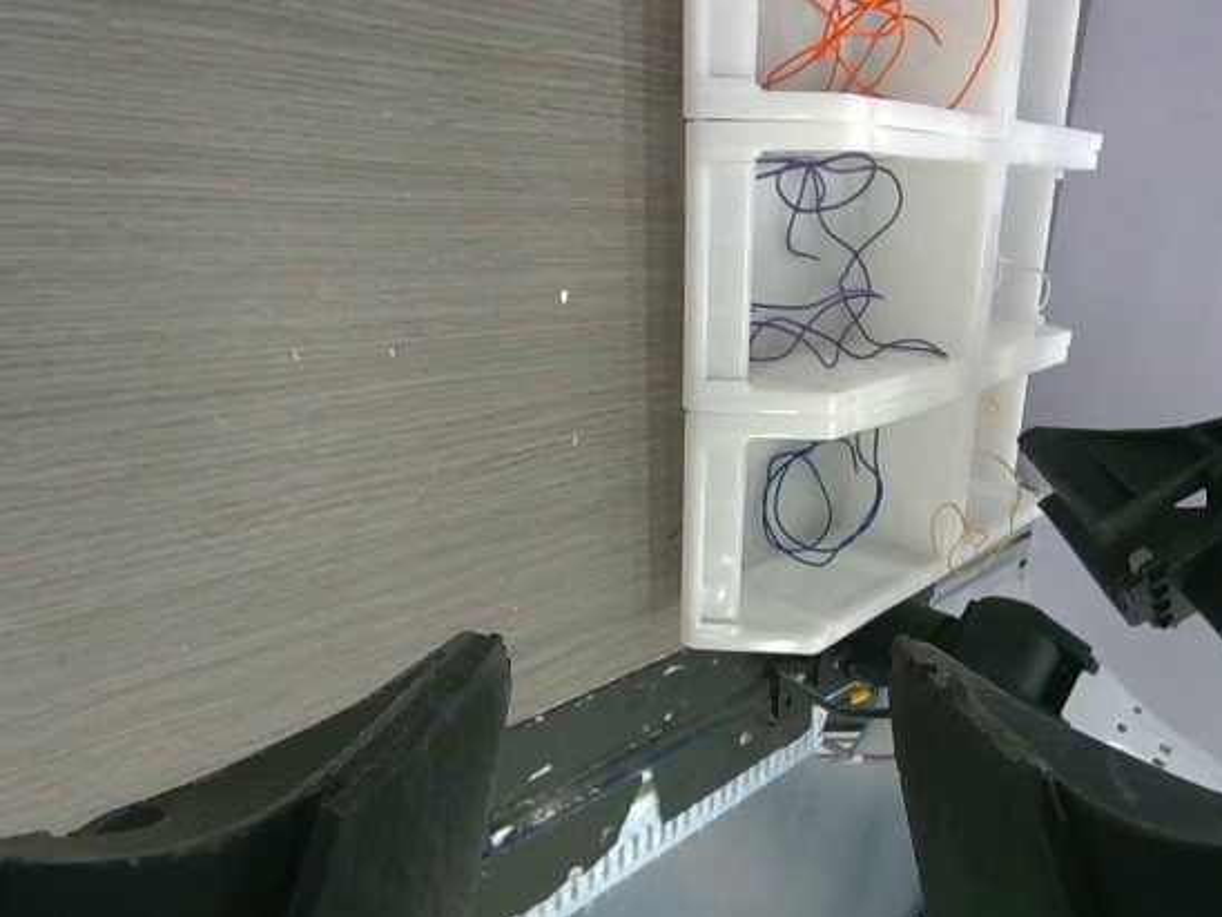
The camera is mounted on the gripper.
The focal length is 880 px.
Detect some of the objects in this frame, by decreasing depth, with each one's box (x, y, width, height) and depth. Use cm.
1. white plastic storage bin: [1015, 0, 67, 127]; 56.3 cm
2. white plastic storage bin: [981, 167, 89, 219]; 53.2 cm
3. blue wire: [763, 428, 122, 141]; 52.4 cm
4. purple wire: [749, 154, 196, 214]; 50.3 cm
5. white plastic storage bin: [685, 123, 321, 299]; 47.6 cm
6. white plastic storage bin: [685, 0, 341, 138]; 44.0 cm

